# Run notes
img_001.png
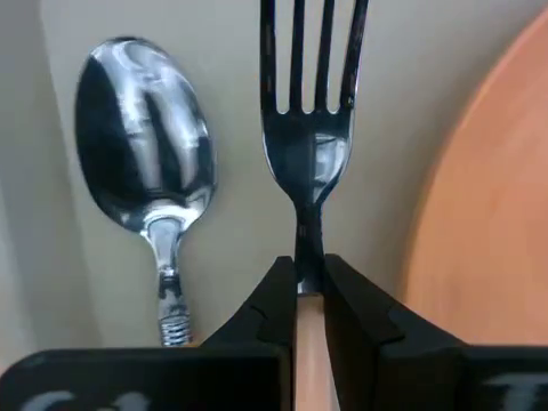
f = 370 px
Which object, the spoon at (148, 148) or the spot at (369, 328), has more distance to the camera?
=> The spoon at (148, 148) is further away.
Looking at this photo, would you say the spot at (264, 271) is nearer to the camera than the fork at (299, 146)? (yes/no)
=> No.
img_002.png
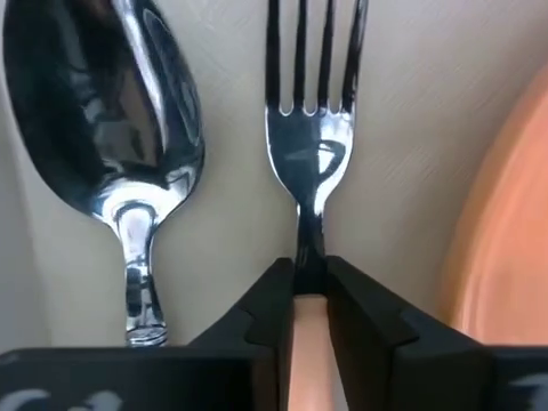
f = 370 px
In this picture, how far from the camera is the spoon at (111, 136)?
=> That's 8.6 cm.
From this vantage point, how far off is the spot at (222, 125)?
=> 9.5 cm.
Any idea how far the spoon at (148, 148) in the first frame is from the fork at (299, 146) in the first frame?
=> Just about 4.9 cm.
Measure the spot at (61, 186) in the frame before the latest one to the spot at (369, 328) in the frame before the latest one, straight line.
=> 10.2 cm
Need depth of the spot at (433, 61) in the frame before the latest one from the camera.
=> Somewhere near 13.6 cm.
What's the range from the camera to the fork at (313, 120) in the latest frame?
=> Approximately 9.7 cm.
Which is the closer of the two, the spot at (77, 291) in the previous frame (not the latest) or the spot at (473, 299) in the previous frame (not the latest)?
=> The spot at (77, 291) in the previous frame (not the latest) is in front.
